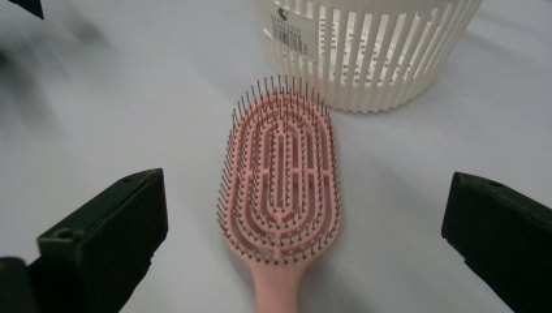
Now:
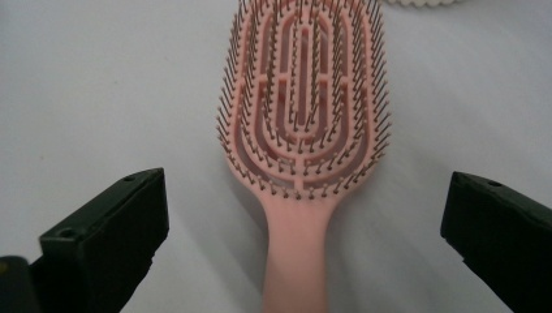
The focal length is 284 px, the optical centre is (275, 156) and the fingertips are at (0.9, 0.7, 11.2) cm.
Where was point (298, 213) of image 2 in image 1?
[276, 275]
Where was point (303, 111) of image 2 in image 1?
[281, 196]
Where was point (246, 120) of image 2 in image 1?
[239, 206]
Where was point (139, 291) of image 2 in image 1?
out of view
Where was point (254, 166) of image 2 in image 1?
[244, 240]
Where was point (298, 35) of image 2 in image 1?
[276, 141]
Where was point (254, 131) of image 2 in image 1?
[245, 213]
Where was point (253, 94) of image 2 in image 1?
[244, 185]
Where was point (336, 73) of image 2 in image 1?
[304, 165]
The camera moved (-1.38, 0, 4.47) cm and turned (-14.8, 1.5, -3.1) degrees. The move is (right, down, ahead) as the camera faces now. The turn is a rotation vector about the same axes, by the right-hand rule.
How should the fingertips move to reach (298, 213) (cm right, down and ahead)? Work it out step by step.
In image 1: (276, 275)
Lens distortion: small
Corrected for the turn = (276, 275) rotated by (14.8, -1.5, 3.1) degrees = (265, 195)
Disparity in x = 265 - 298 = -33 px
Pixels from centre = 265 - 275 = -10 px
Depth = (focal length * move right - pixels from centre * move ahead) / disparity = (284 * (-1.38) - (-10) * 4.47) / (-33) = (-391.92 - (-44.7)) / (-33) = -347.22 / (-33) = 10.5 cm
Right of the camera = (x - centre x) * depth / focal length = (298 - 275) * 10.5 / 284 = 0.9 cm
Down from the camera = (y - centre y) * depth / focal length = (213 - 156) * 10.5 / 284 = 2.1 cm
Offset = (right, down, depth) - fingertips = (0.9, 2.1, 10.5) - (0.9, 0.7, 11.2) = (0.0, 1.4, -0.7) cm
Between the fingers? maybe
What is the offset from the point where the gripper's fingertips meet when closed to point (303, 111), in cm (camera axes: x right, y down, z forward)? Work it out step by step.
In image 1: (281, 196)
Lens distortion: small
Corrected for the turn = (281, 196) rotated by (14.8, -1.5, 3.1) degrees = (273, 122)
Disparity in x = 273 - 303 = -30 px
Pixels from centre = 273 - 275 = -2 px
Depth = (focal length * move right - pixels from centre * move ahead) / disparity = (284 * (-1.38) - (-2) * 4.47) / (-30) = (-391.92 - (-8.94)) / (-30) = -382.98 / (-30) = 12.8 cm
Right of the camera = (x - centre x) * depth / focal length = (303 - 275) * 12.8 / 284 = 1.3 cm
Down from the camera = (y - centre y) * depth / focal length = (111 - 156) * 12.8 / 284 = -2.0 cm
Offset = (right, down, depth) - fingertips = (1.3, -2.0, 12.8) - (0.9, 0.7, 11.2) = (0.4, -2.7, 1.6) cm
Between the fingers? no
